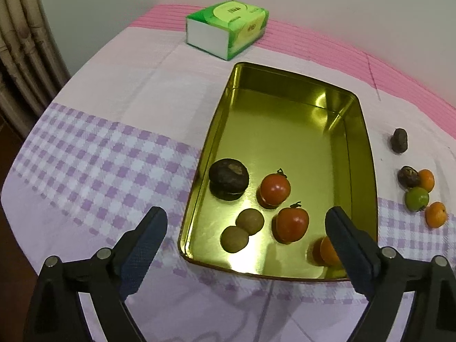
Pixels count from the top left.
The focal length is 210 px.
If we want the dark round fruit @ (228,179) and the orange @ (326,250) less likely to touch, which way should the orange @ (326,250) be nudged sideways in the picture, left or right? Answer in JSON.
Answer:
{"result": "right"}
Claim one: the green fruit @ (417,198) sits left of the orange @ (326,250). Claim two: the green fruit @ (417,198) sits right of the orange @ (326,250). Which claim is false, the first claim or the second claim? Answer in JSON.
Answer:
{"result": "the first claim"}
If someone looks at a mirrored copy of this photo, which side, right or left, should they search for the gold tin tray @ (367,157)? Answer in JSON.
Answer:
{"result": "left"}
Suppose the image is a map with north at the bottom. Is the green fruit @ (417,198) north of the orange @ (326,250)? Answer in JSON.
Answer:
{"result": "no"}
